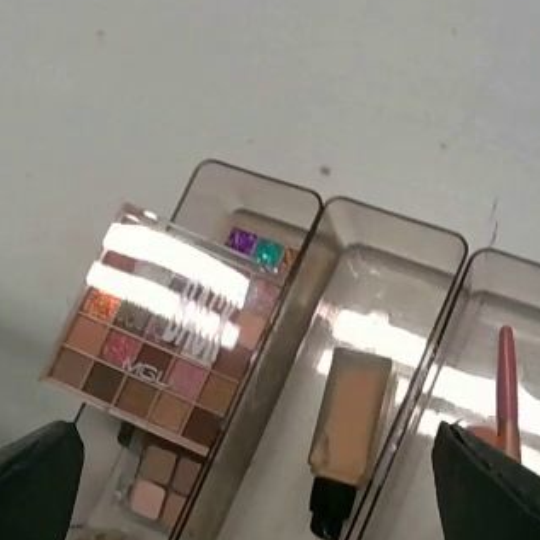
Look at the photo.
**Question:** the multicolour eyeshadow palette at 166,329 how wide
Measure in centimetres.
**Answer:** Width-wise, the multicolour eyeshadow palette at 166,329 comes in at 10 cm.

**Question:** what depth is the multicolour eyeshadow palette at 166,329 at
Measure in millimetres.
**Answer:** The multicolour eyeshadow palette at 166,329 lies at roughly 354 mm from the camera.

